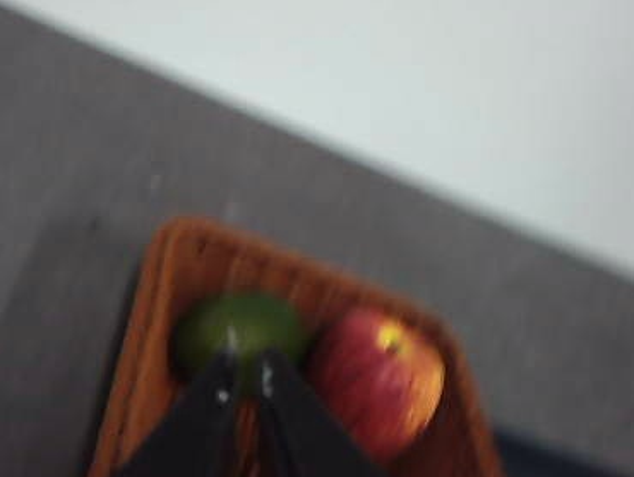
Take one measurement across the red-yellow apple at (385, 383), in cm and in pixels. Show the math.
Physical size ≈ 7.0 cm
Endpoints: (328, 326), (427, 426)
Size in pixels = √((427 - 328)² + (426 - 326)²) = 141 px
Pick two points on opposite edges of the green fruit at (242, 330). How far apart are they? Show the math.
Physical size ≈ 7.2 cm
Endpoints: (170, 344), (301, 319)
Size in pixels = √((301 - 170)² + (344 - 319)²) = 133 px
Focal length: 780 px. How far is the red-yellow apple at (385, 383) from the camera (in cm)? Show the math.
Distance = focal length · physical size / size in pixels = 780 · 7.0 / 141 = 38.7 cm
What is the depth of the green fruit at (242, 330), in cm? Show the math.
Distance = focal length · physical size / size in pixels = 780 · 7.2 / 133 = 42.2 cm
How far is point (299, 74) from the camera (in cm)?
76.0
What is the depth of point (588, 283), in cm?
79.9
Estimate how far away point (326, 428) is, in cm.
9.9
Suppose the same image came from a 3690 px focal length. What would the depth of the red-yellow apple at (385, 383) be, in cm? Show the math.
Distance = focal length · physical size / size in pixels = 3690 · 7.0 / 141 = 183.2 cm
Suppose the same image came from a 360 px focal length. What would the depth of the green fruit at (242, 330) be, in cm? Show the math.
Distance = focal length · physical size / size in pixels = 360 · 7.2 / 133 = 19.5 cm
